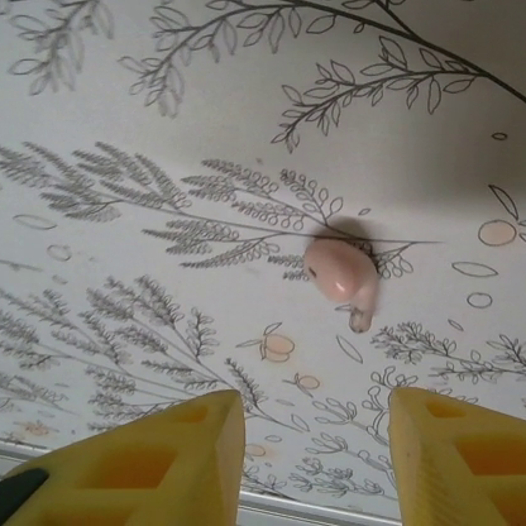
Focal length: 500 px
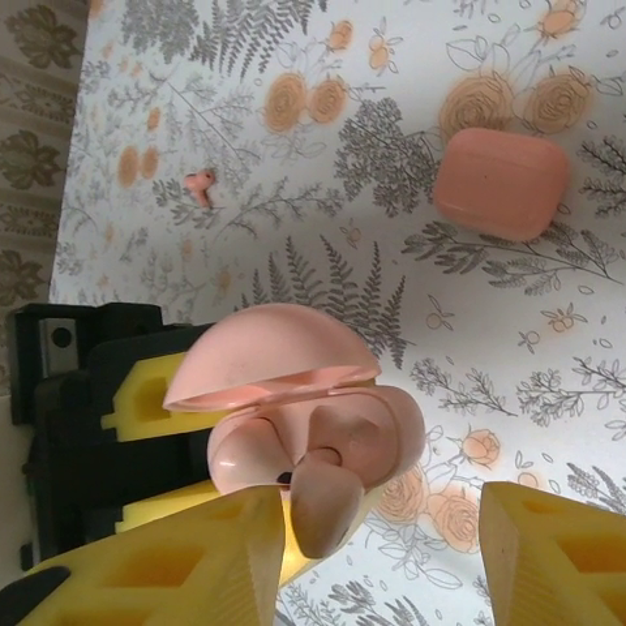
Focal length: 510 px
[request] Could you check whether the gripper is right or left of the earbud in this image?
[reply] right
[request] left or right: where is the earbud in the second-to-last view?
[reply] right
